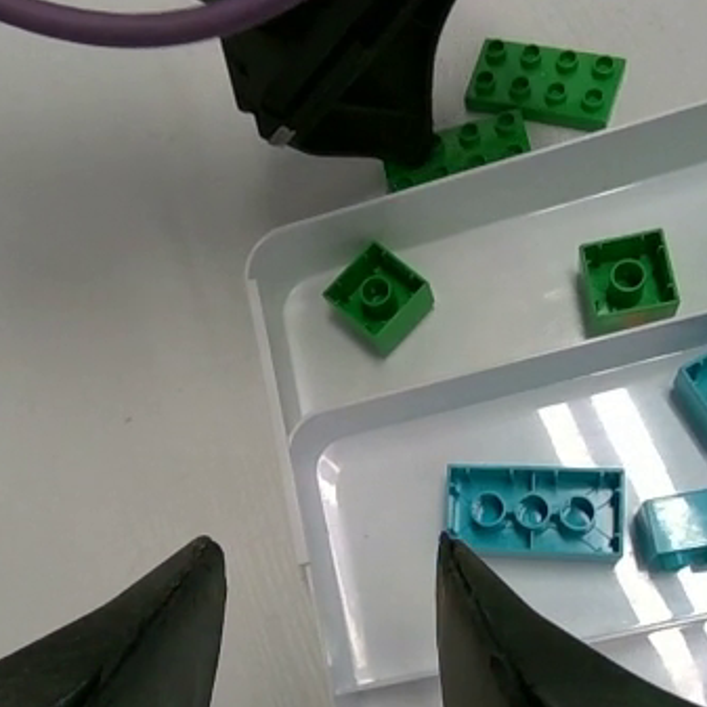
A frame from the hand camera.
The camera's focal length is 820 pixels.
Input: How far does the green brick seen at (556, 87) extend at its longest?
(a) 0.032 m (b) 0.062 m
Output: (b)
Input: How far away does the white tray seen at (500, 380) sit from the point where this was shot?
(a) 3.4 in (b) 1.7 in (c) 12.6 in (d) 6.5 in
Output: (c)
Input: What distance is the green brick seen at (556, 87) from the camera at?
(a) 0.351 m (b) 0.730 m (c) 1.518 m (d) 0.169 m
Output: (a)
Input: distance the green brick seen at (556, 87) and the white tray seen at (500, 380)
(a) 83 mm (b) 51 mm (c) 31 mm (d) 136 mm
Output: (d)
